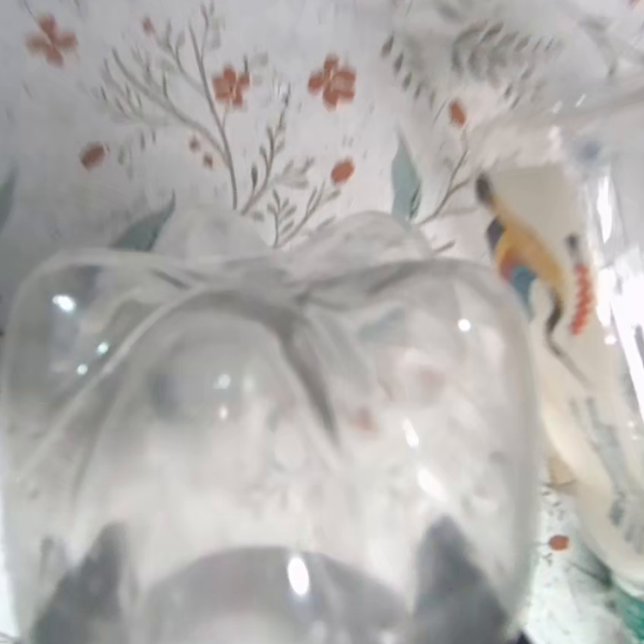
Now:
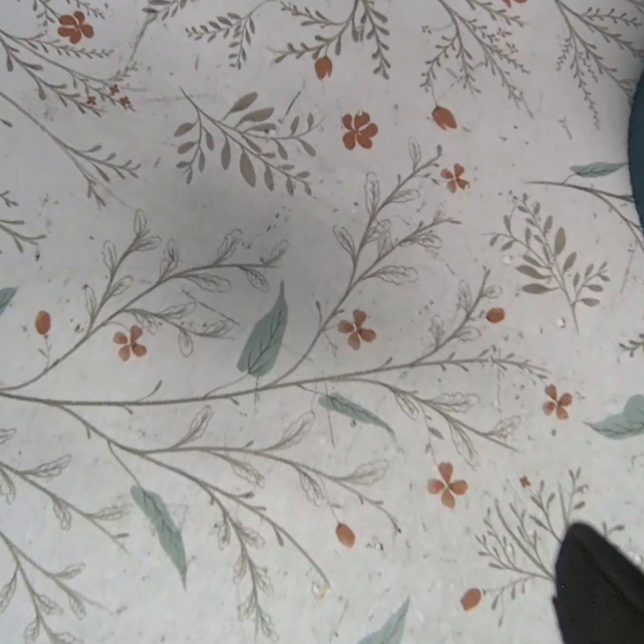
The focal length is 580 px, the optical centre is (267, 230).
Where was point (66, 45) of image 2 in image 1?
out of view
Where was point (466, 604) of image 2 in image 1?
[87, 162]
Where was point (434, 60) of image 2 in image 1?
out of view
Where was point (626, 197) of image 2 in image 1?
out of view
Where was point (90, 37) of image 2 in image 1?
out of view
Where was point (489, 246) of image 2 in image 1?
out of view
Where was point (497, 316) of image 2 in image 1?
out of view
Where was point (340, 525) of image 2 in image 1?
out of view
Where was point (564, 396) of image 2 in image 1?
out of view
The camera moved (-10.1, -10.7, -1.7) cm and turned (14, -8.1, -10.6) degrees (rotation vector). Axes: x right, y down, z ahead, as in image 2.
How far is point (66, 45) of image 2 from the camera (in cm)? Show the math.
In image 1: out of view, so can't triangulate
Depth ~ 24.5 cm
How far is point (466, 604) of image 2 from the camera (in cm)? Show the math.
In image 1: (87, 162)
Lens distortion: small, but non-square pixels can throw off triangulation
Depth ~ 20.7 cm
